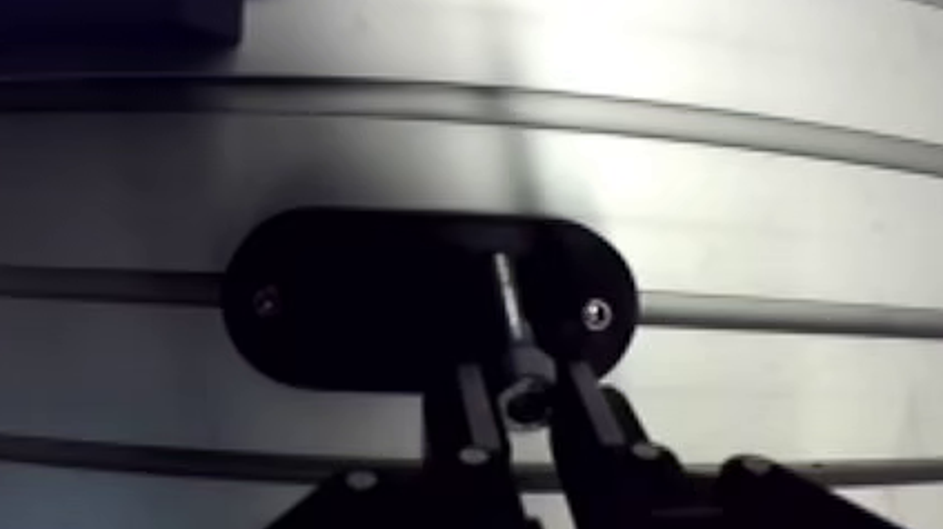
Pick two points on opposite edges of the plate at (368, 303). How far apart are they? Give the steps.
Physical size ≈ 10.4 cm
Edges: (221, 295), (639, 311)
Size in the image = √((639 − 221)² + (311 − 295)²) = 418 px
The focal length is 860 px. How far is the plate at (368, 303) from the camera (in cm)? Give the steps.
Distance = focal length × physical size / size in the image = 860 × 10.4 / 418 = 21.4 cm
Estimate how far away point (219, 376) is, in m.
0.22
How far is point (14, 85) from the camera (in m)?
0.20
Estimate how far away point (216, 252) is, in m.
0.21
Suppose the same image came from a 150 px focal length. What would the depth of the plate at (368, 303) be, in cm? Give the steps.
Distance = focal length × physical size / size in the image = 150 × 10.4 / 418 = 3.7 cm
